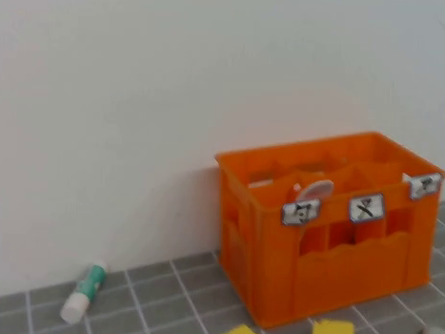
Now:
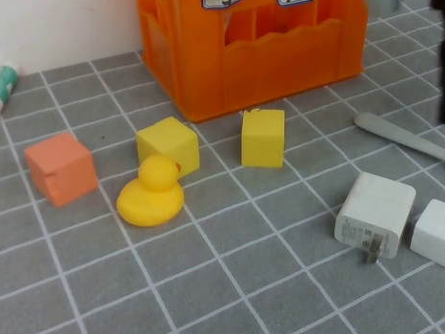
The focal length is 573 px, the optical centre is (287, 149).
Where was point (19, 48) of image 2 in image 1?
[110, 248]
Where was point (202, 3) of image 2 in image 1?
[282, 220]
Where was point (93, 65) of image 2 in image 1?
[173, 264]
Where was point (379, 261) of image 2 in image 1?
out of view
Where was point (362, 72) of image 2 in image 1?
[429, 281]
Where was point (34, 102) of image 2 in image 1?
[117, 301]
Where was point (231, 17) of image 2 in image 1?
[306, 231]
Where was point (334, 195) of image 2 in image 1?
out of view
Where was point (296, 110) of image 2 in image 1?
[365, 320]
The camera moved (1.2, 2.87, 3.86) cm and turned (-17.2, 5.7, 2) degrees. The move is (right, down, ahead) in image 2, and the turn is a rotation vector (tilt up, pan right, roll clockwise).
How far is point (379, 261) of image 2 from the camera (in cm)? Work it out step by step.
Match in image 1: out of view, so can't triangulate
Depth ≈ 41.2 cm
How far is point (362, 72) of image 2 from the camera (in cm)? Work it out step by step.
Match in image 1: (429, 281)
Lens distortion: small
Without the rotation = (429, 281) rotated by (17.2, -5.7, -2) degrees = (368, 102)
Disparity in y = 102 − 72 = 30 px
Pixels from centre = 102 − 149 = -47 px
Depth = (focal length × move down − pixels from centre × move ahead) / disparity = (573 × 2.87 − (-47) × 3.86) / 30 = (1644.51 − (-181.42)) / 30 = 1825.93 / 30 = 60.9 cm
